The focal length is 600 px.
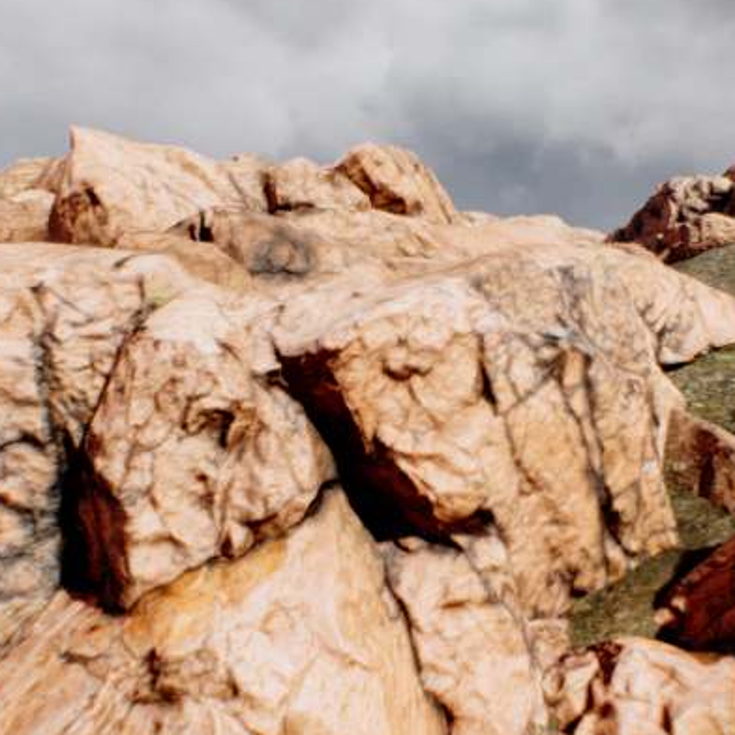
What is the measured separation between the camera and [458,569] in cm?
2223

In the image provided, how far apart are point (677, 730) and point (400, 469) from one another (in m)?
12.2

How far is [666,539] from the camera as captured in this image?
2836 cm

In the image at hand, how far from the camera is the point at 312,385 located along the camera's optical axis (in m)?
23.0

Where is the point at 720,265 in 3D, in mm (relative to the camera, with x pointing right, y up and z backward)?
(43847, 12672, -70265)

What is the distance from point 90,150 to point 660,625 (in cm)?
3934

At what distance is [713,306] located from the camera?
47667 mm

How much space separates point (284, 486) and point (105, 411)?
760cm

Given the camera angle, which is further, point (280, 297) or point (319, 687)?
point (280, 297)

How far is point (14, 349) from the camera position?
25837 mm

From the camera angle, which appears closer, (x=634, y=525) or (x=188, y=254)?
(x=634, y=525)

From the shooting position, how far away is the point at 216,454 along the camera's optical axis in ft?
72.8

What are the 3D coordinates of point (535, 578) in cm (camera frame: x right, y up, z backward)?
(709, -882, -2463)

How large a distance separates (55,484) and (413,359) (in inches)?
620

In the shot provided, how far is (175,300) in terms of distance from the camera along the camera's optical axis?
2730 cm

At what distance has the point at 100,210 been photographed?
33.9 meters

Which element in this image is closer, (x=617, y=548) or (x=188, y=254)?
(x=617, y=548)

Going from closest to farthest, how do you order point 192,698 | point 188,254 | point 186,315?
1. point 192,698
2. point 186,315
3. point 188,254

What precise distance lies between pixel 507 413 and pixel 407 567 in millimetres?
6985

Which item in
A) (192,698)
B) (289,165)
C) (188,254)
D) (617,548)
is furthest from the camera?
(289,165)

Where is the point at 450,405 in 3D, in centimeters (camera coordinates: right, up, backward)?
(334, -149, -2327)

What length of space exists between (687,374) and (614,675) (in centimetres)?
2780

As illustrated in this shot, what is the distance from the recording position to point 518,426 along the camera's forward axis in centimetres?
2334
